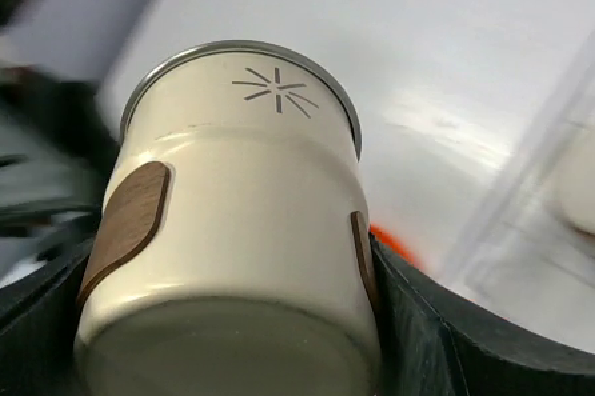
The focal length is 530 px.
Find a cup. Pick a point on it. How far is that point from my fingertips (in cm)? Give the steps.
Where the fingertips would meet: pixel (234, 252), depth ≈ 14.9 cm
Cup: pixel (226, 335), depth ≈ 9.6 cm
Forward = object depth − fingertip depth = 9.6 − 14.9 = -5.3 cm
Right of the fingertips ≈ 0.0 cm
Down from the fingertips ≈ 0.9 cm
Total distance = √(forward² + right² + down²) = √((-5.3)² + 0.0² + 0.9²) = 5.4 cm
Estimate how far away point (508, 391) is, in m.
0.062
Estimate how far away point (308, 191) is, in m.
0.113
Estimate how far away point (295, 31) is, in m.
0.563
